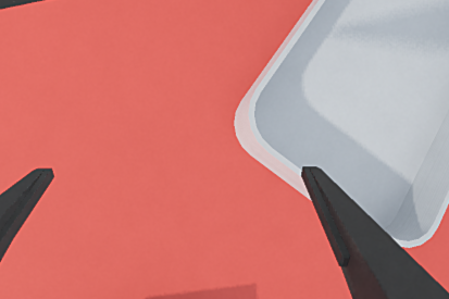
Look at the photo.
How far must you still advance to be level with the spot at <429, 101>? In mm, please.
173
how much further forward from the fingertips to the tray seen at <382, 76>
In mm, please.
180
Does the TCP fall short of the spot at <336, 148> after 300 mm along its heading? Reply YES or NO.
NO
Please find the distance between the spot at <28, 139> and the gripper's fingertips. In mm, please.
169
